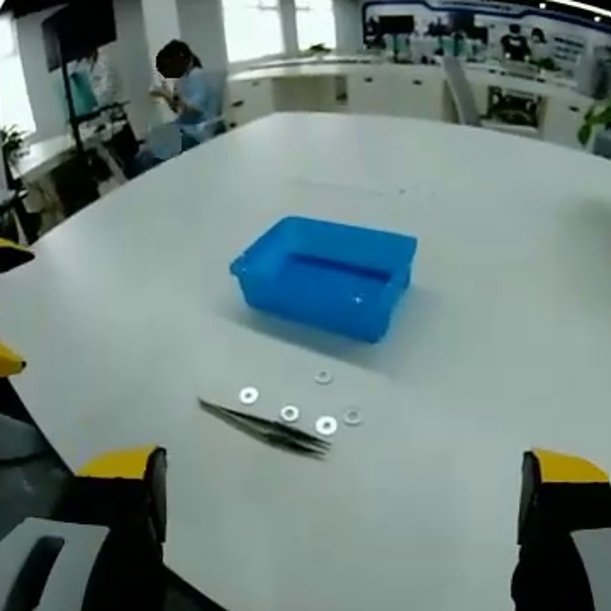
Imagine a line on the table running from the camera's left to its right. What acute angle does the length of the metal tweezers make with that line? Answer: approximately 22°
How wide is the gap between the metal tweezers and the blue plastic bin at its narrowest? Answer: approximately 103 millimeters
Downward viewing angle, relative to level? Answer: approximately 42°
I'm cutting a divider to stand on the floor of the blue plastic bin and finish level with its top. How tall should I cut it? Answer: approximately 49 millimeters
